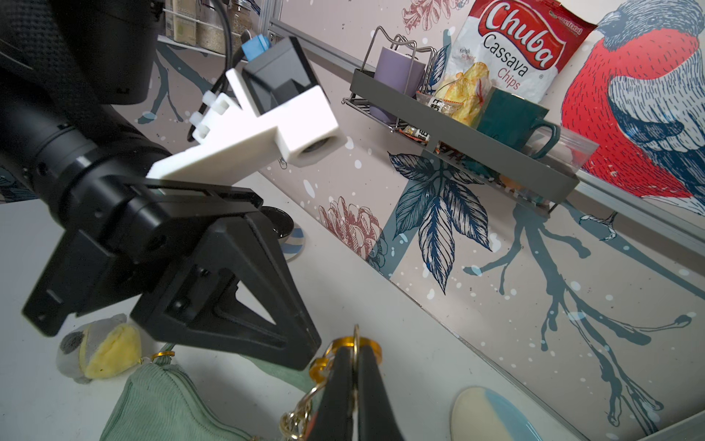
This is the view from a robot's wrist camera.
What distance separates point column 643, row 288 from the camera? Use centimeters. approx. 45 centimeters
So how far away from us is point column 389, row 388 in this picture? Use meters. approx. 0.46 meters
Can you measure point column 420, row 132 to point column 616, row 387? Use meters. approx. 0.64 meters
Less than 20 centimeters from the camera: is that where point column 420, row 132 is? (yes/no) no
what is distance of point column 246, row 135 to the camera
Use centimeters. approx. 11 centimeters
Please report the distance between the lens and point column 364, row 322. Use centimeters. approx. 55 centimeters
